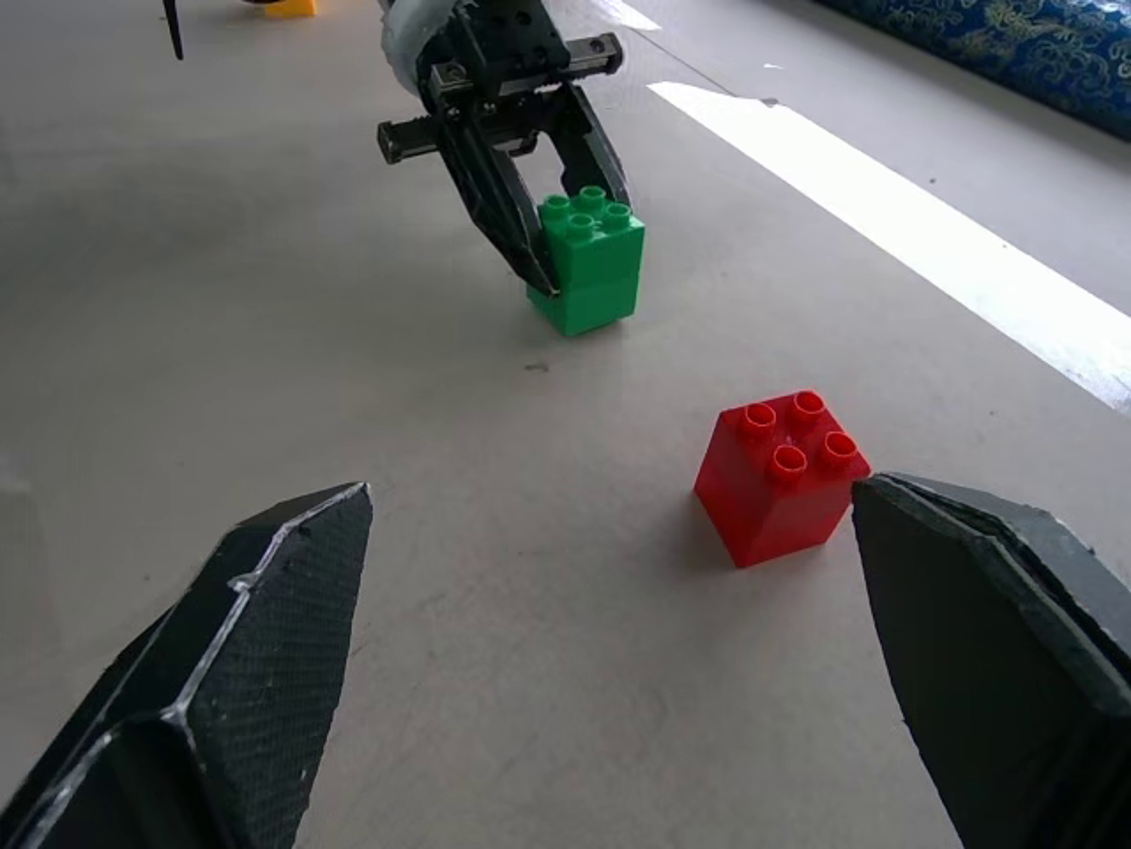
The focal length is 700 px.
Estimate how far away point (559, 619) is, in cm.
18.7
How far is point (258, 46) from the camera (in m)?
0.405
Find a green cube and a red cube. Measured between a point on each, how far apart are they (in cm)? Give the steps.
Green cube: at (594, 234), depth ≈ 23.8 cm
Red cube: at (780, 469), depth ≈ 17.6 cm
Difference in the image plane ≈ 8.8 cm
Depth difference = 23.8 - 17.6 = 6.2 cm
Total distance = sqrt(difference in the image plane^2 + depth difference^2) = sqrt(8.8^2 + 6.2^2) = 10.8 cm
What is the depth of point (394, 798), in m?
0.156
